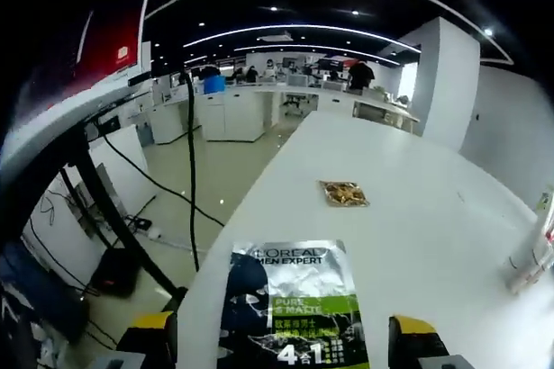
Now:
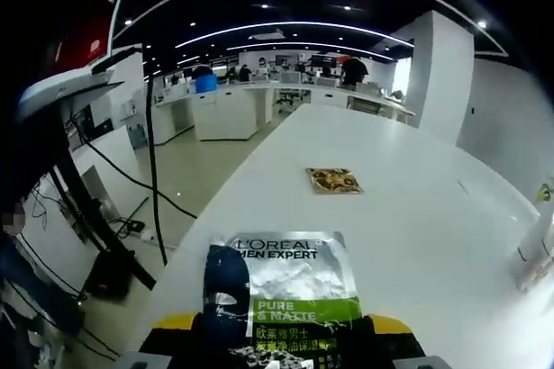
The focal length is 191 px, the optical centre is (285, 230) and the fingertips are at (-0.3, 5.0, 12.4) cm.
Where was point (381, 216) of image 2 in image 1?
[383, 227]
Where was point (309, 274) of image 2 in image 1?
[316, 277]
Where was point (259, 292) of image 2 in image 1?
[276, 292]
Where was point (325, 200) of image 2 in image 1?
[336, 212]
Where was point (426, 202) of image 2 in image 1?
[425, 214]
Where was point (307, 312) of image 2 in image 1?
[315, 307]
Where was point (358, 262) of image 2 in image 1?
[358, 266]
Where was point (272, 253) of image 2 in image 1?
[285, 260]
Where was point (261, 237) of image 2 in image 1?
[276, 246]
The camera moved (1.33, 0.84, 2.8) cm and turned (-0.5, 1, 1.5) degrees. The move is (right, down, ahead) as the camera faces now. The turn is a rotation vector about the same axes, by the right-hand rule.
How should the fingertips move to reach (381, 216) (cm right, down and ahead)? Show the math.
In image 1: (383, 227)
Lens distortion: small
Corrected for the turn = (383, 227) rotated by (0.5, -1, -1.5) degrees = (379, 223)
Disparity in y = 223 − 216 = 7 px, too small to triangulate
Depth by eye ≈ 19.8 cm
Right of the camera ≈ 11.0 cm
Down from the camera ≈ -1.7 cm
Offset = (right, down, depth) − fingertips = (11.0, -1.7, 19.8) − (-0.3, 5.0, 12.4) = (11.3, -6.7, 7.4) cm
Would the fingertips close on that exact spot? no
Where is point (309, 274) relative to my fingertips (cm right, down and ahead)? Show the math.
In image 1: (316, 277)
Lens distortion: small
Corrected for the turn = (316, 277) rotated by (0.5, -1, -1.5) degrees = (314, 274)
Disparity in x = 314 − 309 = 5 px, too small to triangulate
Depth by eye ≈ 14.8 cm
Right of the camera = (x − centre x) × depth / focal length = (309 − 285) × 14.8 / 191 = 1.9 cm
Down from the camera = (y − centre y) × depth / focal length = (274 − 230) × 14.8 / 191 = 3.4 cm
Offset = (right, down, depth) − fingertips = (1.9, 3.4, 14.8) − (-0.3, 5.0, 12.4) = (2.2, -1.6, 2.4) cm
Would the fingertips close on that exact spot? no
